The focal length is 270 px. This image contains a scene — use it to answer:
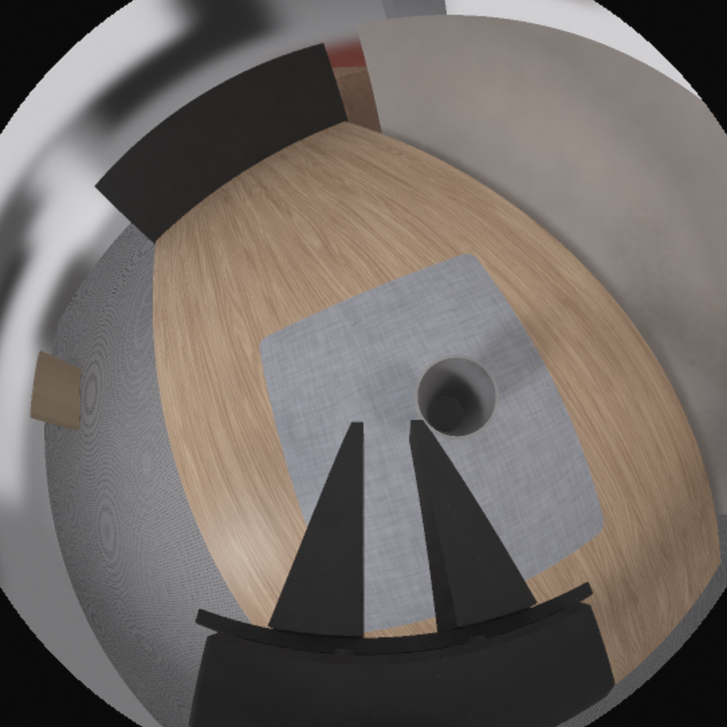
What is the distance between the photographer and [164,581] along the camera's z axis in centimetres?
85.9

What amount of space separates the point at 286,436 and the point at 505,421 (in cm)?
28.3

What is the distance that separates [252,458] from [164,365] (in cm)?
30.0

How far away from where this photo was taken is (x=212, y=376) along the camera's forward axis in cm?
40.1

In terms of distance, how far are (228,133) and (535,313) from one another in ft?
3.04

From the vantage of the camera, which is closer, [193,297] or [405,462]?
[405,462]

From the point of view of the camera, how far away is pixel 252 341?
40.4 cm

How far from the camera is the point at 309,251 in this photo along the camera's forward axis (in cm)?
44.3

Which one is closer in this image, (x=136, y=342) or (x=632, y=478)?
(x=632, y=478)

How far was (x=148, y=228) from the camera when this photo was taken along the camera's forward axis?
603 mm

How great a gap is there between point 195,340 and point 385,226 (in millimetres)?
413

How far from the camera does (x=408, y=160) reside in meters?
0.49

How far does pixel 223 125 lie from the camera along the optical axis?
1.587 feet

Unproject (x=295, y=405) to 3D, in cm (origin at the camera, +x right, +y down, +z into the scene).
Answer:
(-9.2, 5.8, 35.2)

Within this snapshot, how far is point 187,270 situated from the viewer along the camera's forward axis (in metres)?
0.53

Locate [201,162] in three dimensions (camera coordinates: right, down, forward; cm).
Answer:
(-50.1, -61.9, 54.9)
